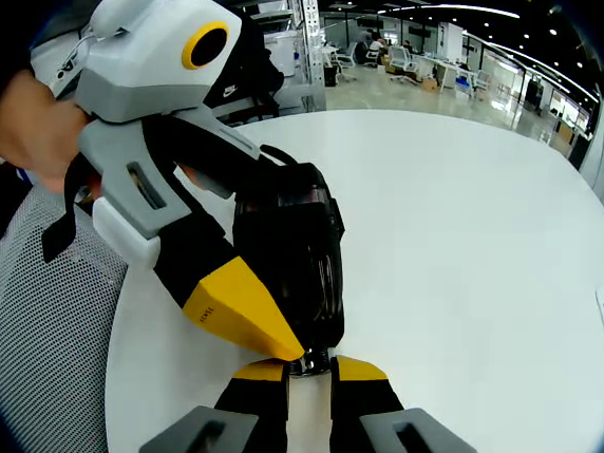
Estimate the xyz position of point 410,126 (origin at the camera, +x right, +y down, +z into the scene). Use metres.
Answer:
(0.182, -0.177, 0.324)

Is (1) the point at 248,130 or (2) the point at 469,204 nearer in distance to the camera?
(2) the point at 469,204

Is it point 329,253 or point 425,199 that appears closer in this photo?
point 329,253

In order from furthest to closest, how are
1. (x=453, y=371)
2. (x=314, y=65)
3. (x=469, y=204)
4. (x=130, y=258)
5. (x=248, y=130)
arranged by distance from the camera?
(x=314, y=65), (x=248, y=130), (x=469, y=204), (x=453, y=371), (x=130, y=258)

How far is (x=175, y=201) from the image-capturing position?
0.080m

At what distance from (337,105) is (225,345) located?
2.622 meters

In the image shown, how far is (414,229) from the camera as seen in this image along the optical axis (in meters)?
0.168

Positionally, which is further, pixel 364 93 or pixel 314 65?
pixel 364 93

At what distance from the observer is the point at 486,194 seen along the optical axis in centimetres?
18.7

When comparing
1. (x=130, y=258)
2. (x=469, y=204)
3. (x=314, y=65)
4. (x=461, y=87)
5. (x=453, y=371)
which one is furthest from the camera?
(x=461, y=87)

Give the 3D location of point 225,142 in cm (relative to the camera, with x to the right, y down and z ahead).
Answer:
(-5.2, -5.8, 13.8)

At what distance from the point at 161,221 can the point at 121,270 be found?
213 millimetres

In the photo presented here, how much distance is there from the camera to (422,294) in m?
0.133

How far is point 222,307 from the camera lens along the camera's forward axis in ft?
0.231

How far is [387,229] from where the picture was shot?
0.172 meters

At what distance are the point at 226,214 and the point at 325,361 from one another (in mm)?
176

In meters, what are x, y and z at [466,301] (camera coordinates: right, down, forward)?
(0.118, 0.051, 0.122)

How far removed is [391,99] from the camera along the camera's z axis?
2.302m

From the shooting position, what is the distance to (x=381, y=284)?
143 mm

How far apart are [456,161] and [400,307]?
22.9cm

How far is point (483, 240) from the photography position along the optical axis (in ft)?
0.498

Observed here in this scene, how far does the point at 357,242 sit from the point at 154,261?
0.139 m

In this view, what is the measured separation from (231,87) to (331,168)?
83.8 cm
